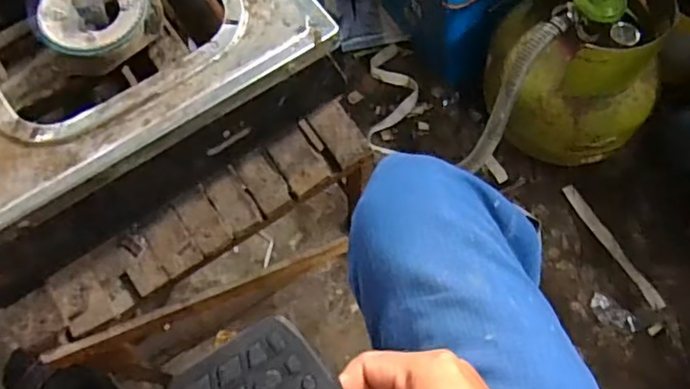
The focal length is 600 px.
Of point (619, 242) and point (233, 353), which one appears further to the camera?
point (619, 242)

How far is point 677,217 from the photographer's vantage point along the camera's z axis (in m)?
0.861

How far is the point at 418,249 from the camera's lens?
390 mm

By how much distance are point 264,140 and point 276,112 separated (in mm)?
41

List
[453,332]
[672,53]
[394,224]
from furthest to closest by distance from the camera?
1. [672,53]
2. [394,224]
3. [453,332]

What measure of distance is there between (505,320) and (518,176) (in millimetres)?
610

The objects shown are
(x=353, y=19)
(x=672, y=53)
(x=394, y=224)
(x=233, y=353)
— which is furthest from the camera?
(x=353, y=19)

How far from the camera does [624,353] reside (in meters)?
0.818

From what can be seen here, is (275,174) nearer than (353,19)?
Yes

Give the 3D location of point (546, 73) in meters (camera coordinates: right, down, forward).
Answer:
(0.271, -0.162, 0.767)

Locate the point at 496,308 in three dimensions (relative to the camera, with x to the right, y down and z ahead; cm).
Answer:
(9.6, 7.1, 37.0)

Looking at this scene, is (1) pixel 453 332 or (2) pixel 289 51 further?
(2) pixel 289 51

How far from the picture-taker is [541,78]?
0.768 m

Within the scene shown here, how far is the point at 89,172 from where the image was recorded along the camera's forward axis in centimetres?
46.6

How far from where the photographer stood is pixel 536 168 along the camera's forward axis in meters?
0.935

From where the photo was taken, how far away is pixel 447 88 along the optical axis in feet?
3.322

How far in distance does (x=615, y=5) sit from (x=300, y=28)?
43.0cm

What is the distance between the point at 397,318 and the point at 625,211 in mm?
665

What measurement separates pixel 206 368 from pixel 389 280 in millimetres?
129

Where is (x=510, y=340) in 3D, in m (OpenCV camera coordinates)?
(0.102, 0.089, 0.361)

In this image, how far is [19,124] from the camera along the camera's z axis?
485mm

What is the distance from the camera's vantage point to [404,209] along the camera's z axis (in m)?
0.408
